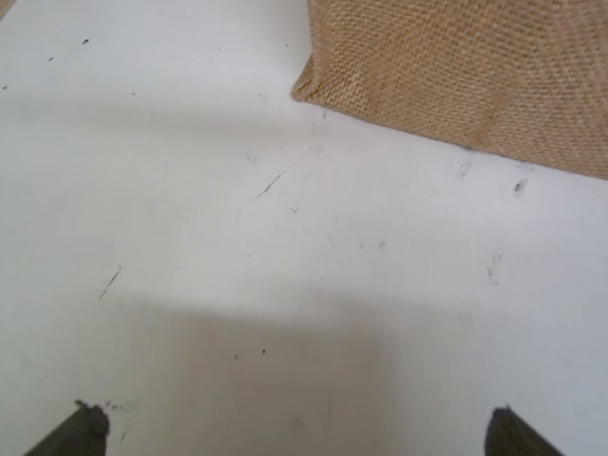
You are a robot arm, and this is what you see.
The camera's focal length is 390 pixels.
The canvas bag at (551, 16) appears at a camera distance of 0.116m.
Looking through the camera, the bare table at (163, 226) is about 0.171m away.
The spot at (191, 155) and the canvas bag at (551, 16) sit about 0.151m from each other.
